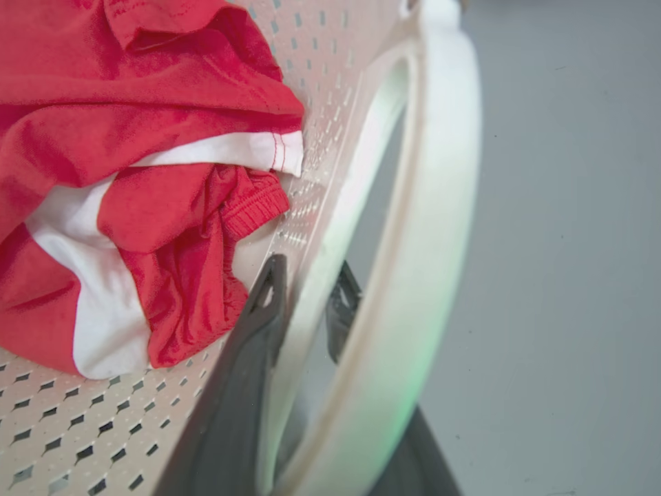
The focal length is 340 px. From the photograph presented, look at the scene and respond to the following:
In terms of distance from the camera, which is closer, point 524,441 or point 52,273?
point 52,273

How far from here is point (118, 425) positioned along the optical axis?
15.8 centimetres

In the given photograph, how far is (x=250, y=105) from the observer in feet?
0.598

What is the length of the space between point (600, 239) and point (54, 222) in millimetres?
410

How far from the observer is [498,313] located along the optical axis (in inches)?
11.81

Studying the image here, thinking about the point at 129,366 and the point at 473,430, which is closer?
the point at 129,366

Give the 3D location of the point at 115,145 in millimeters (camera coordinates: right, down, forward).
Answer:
(-106, -51, 157)

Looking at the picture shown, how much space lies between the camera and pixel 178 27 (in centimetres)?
16.0

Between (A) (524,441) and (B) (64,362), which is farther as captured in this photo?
(A) (524,441)

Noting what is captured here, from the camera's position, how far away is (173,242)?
0.623ft

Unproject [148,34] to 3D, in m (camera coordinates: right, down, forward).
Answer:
(-0.090, -0.106, 0.157)

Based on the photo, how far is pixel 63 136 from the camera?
5.64 inches

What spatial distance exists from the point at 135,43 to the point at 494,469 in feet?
1.323

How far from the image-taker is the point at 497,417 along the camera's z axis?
0.303 m

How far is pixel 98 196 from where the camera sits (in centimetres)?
16.2

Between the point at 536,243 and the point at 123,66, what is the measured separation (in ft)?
1.086

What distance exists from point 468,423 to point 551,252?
0.164 m

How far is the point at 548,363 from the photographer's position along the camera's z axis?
316mm

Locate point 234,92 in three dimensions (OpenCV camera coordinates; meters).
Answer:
(-0.053, -0.085, 0.179)

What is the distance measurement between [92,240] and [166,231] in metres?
0.038
